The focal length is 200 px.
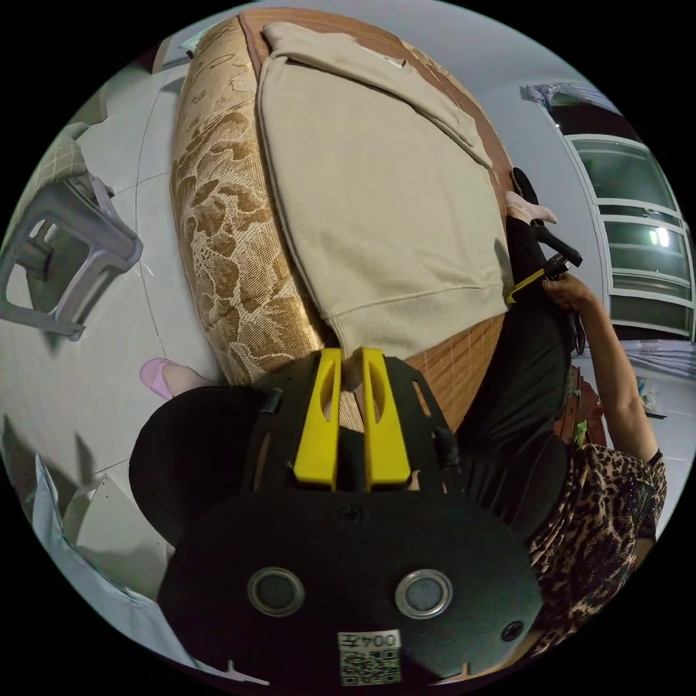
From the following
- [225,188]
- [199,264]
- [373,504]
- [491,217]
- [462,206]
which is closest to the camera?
[373,504]

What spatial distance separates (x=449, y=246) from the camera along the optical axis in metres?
0.280

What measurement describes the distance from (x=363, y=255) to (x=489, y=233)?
443mm

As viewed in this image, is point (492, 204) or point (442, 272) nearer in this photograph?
point (442, 272)

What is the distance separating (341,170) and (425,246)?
0.146m

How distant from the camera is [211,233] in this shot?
14.9cm

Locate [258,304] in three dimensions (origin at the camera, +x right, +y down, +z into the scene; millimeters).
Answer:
(-83, -45, 170)

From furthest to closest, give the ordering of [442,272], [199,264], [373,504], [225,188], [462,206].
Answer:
[462,206]
[442,272]
[199,264]
[225,188]
[373,504]

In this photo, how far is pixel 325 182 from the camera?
0.153 metres

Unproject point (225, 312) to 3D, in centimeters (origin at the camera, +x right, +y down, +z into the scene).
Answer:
(-12.4, -4.2, 17.8)

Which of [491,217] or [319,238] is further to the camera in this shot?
[491,217]

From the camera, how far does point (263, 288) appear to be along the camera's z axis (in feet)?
0.543

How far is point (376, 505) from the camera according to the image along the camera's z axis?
0.050 meters

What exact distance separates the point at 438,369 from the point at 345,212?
0.817ft

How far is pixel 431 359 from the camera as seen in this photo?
0.932ft

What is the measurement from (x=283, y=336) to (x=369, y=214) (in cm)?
15.4

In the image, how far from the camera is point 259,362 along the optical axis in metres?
0.190

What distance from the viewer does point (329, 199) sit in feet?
0.518

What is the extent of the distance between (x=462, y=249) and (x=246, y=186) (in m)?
0.338

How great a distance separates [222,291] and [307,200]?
0.377 feet

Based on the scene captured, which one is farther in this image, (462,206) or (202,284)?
(462,206)

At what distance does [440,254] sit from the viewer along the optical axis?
0.263m

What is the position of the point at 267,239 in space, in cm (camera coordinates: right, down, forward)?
(-7.3, -10.1, 15.4)
